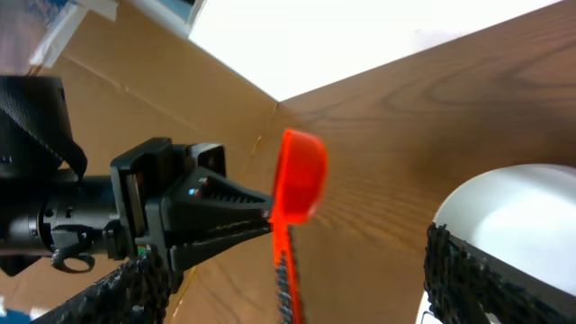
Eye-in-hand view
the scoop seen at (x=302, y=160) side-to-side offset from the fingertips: right: 10 mm
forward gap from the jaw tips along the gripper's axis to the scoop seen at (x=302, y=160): 93 mm
